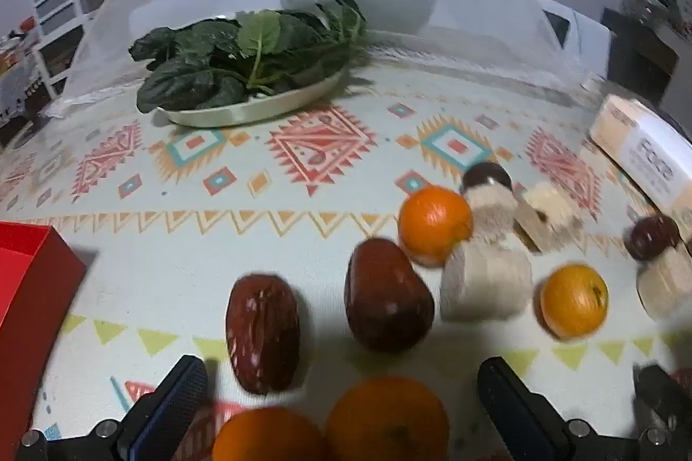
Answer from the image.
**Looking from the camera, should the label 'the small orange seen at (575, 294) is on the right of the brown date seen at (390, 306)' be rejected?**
no

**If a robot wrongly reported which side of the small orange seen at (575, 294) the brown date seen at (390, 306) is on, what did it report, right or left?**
right

